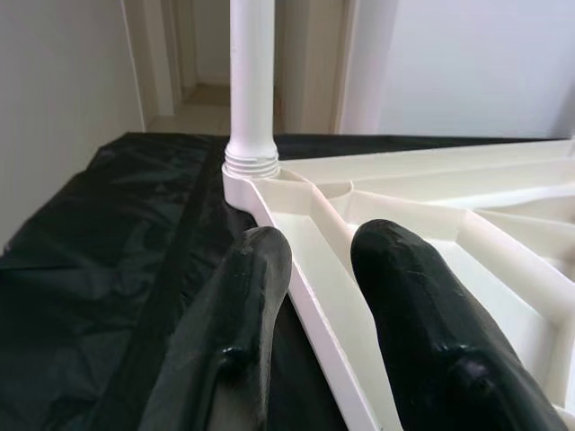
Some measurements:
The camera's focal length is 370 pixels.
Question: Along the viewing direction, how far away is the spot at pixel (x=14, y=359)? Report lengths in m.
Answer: 0.215

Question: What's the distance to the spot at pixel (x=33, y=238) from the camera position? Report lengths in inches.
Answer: 12.7

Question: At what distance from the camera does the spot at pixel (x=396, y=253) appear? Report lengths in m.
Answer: 0.076

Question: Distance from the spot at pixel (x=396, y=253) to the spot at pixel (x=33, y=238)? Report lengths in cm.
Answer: 35.2

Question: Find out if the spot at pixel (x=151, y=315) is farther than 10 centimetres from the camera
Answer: Yes

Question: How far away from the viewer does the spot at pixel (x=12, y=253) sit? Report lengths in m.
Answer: 0.304

